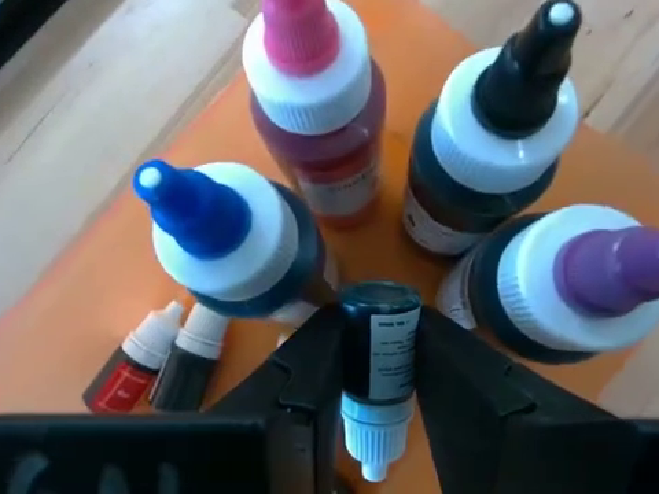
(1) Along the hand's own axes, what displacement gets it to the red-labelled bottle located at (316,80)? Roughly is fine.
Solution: Left 2 cm / up 6 cm / back 1 cm
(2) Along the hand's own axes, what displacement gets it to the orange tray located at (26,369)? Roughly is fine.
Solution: Left 14 cm / down 5 cm / forward 6 cm
